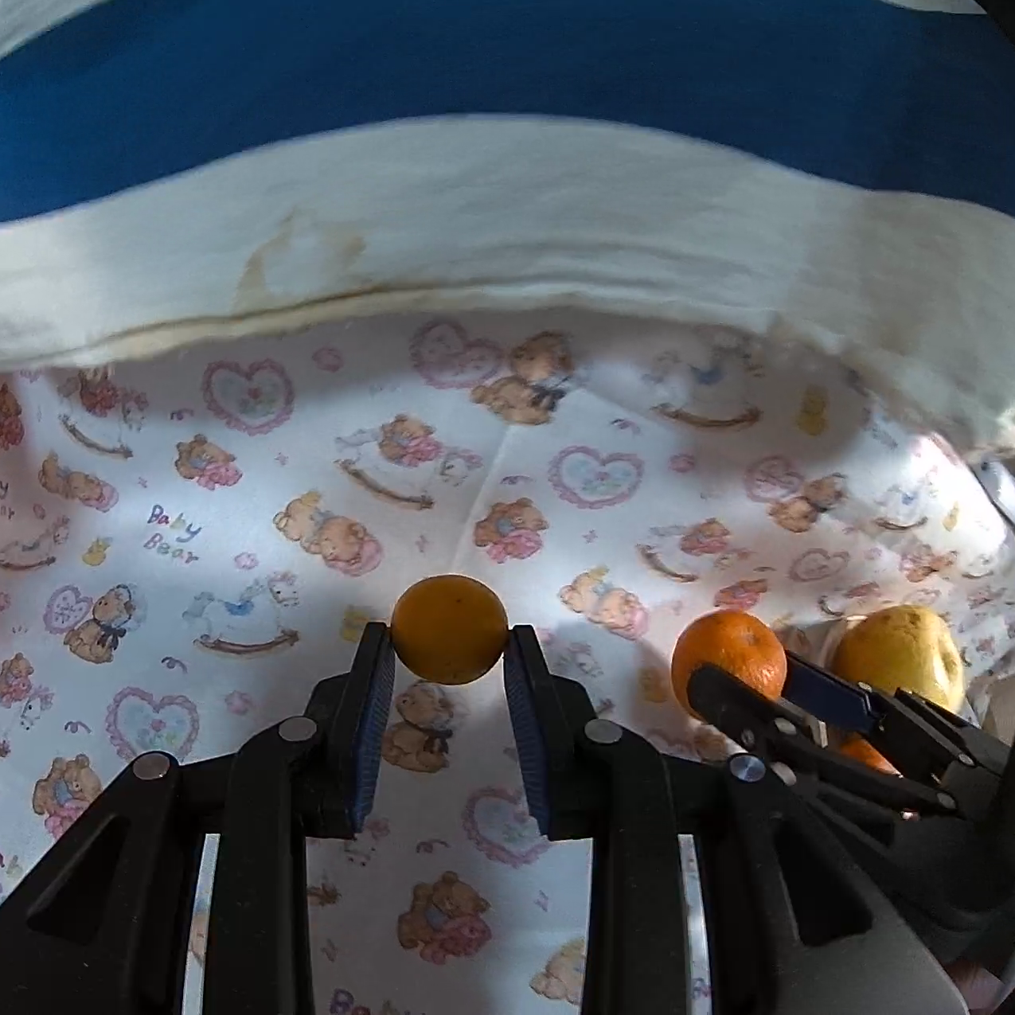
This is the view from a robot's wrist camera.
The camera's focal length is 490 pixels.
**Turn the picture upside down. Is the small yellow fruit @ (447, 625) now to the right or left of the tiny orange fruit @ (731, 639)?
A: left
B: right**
B

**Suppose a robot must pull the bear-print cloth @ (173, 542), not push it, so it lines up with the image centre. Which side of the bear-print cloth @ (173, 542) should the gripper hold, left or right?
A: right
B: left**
A

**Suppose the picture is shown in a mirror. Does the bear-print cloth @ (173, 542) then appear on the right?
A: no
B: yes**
B

